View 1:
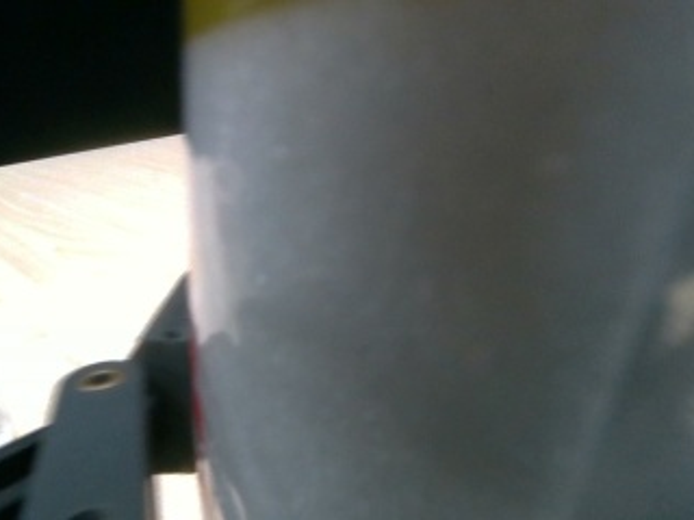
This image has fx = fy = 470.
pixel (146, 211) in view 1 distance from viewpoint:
40 cm
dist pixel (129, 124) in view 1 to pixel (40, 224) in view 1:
58 cm
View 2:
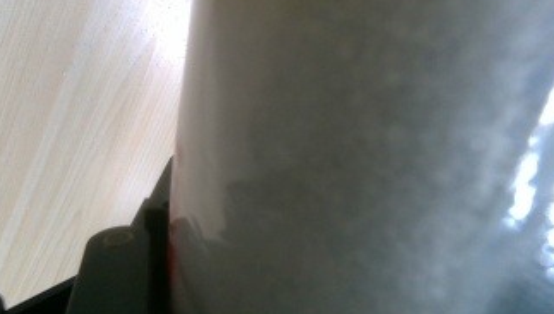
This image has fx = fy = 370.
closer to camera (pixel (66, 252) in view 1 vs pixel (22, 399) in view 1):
pixel (22, 399) in view 1
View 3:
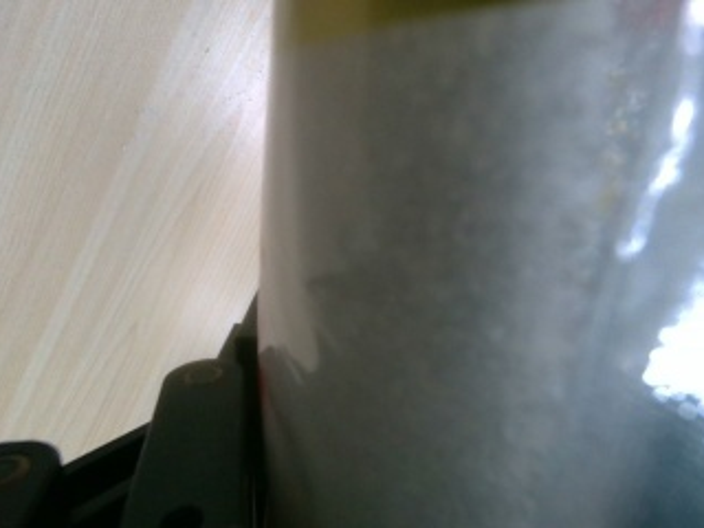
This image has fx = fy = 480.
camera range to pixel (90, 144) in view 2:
26 cm
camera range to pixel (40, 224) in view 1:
37 cm
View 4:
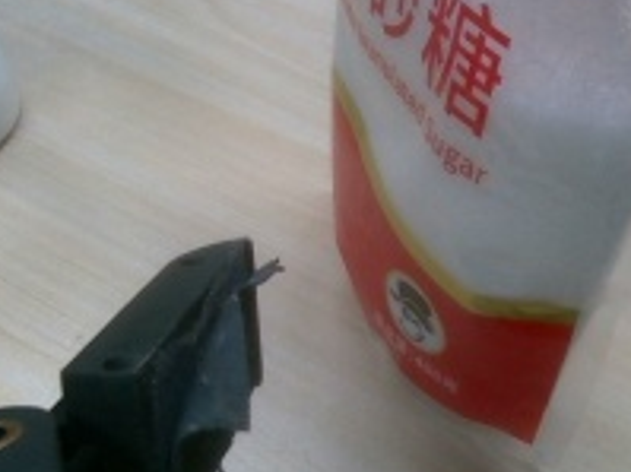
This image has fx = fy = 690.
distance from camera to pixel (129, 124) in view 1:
87 cm
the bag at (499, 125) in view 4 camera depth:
11 cm
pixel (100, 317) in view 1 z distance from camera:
25 cm
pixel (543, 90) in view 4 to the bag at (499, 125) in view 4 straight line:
1 cm
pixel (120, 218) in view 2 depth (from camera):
36 cm
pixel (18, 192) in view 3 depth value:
19 cm
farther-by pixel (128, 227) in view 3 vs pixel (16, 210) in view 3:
6 cm
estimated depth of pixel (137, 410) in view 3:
36 cm
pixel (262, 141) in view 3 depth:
32 cm
